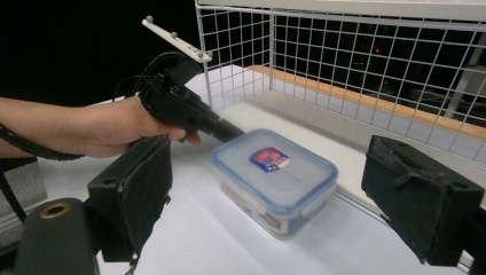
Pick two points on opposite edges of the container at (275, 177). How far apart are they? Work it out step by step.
Actual size ≈ 9.5 cm
Opposite edges: (242, 210), (297, 144)
Apparent size = sqrt((297 - 242)^2 + (210 - 144)^2) = 86 px
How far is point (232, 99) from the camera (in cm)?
53.2
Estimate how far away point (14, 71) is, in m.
0.670
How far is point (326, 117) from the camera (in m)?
0.416
